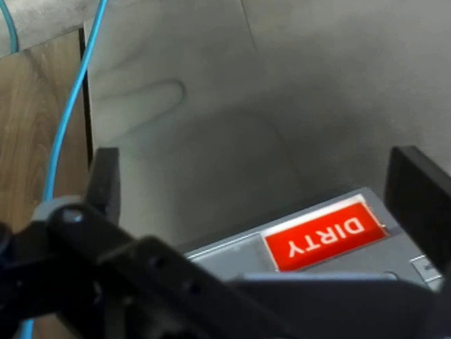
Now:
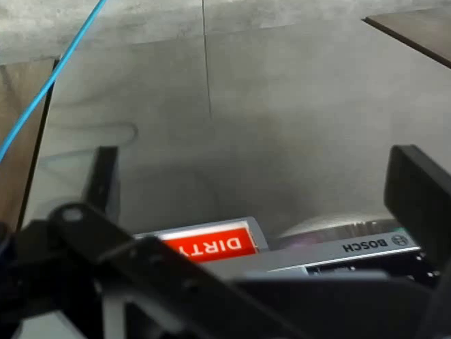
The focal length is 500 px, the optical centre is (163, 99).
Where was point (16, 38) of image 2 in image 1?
[32, 16]
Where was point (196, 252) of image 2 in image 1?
[311, 244]
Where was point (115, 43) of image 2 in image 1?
out of view
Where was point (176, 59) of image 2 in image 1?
[212, 1]
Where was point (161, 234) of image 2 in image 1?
[266, 227]
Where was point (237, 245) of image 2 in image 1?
[358, 227]
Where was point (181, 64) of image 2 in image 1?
[219, 5]
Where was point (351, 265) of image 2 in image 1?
out of view
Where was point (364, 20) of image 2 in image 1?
out of view
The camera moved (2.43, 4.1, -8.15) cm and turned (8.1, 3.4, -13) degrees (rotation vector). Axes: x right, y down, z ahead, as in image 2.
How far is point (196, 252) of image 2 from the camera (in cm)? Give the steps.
In image 1: (311, 244)
Lens distortion: small
With the camera's turn undone = (311, 244) rotated by (-8.1, -3.4, 13) degrees = (241, 349)
Parallax in y = 349 - 252 = 97 px
Pixels from centre = 349 - 99 = 250 px
Depth = (focal length * move down - pixels from centre * move ahead) / parallax = (500 * 4.1 - 250 * (-8.15)) / 97 = (2050 - (-2037.5)) / 97 = 4087.5 / 97 = 42.1 cm
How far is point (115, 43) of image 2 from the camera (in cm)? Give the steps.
In image 1: out of view, so can't triangulate
Depth: about 102.9 cm
